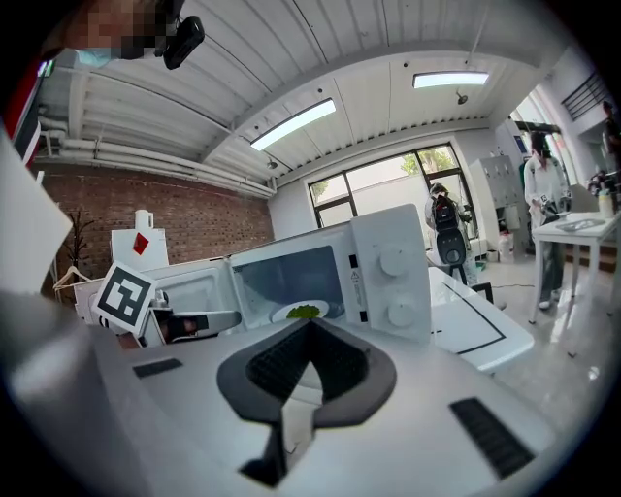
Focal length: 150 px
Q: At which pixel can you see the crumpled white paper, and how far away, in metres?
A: no crumpled white paper in this image
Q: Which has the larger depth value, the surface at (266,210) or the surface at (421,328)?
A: the surface at (266,210)
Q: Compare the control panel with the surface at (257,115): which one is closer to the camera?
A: the control panel
